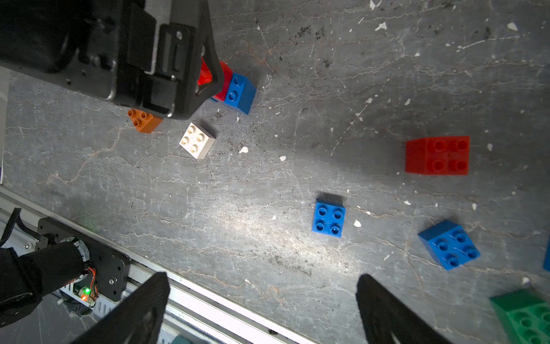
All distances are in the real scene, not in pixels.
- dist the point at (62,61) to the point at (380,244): 29 centimetres.
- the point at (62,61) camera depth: 9 centimetres.
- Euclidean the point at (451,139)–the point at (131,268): 43 centimetres.
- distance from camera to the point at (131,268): 30 centimetres.
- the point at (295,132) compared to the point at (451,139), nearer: The point at (451,139).
